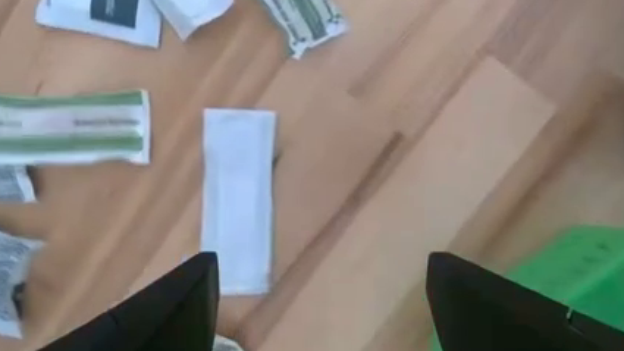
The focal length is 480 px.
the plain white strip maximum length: 8.9 centimeters
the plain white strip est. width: 3.3 centimeters
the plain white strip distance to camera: 22.2 centimeters
